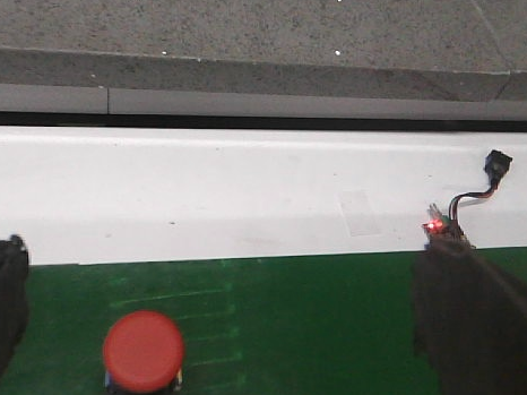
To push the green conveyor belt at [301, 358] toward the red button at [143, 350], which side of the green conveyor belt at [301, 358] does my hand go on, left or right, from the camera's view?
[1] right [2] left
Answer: 1
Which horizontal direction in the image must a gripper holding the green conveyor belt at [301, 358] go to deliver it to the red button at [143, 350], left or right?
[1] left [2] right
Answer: 1
